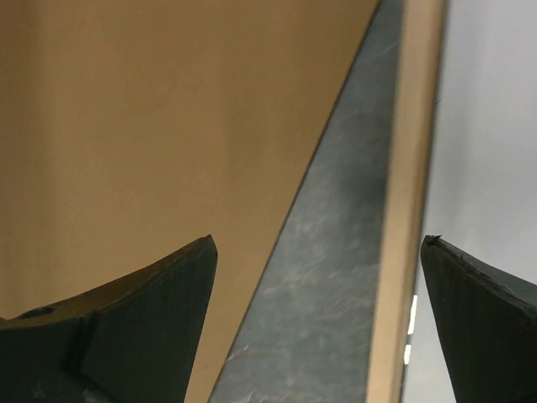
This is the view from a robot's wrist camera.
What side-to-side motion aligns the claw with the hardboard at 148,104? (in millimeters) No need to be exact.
left: 122
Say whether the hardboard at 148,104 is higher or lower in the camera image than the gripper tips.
higher
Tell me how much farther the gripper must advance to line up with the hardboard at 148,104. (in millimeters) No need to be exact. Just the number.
137
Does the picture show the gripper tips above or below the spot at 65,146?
below
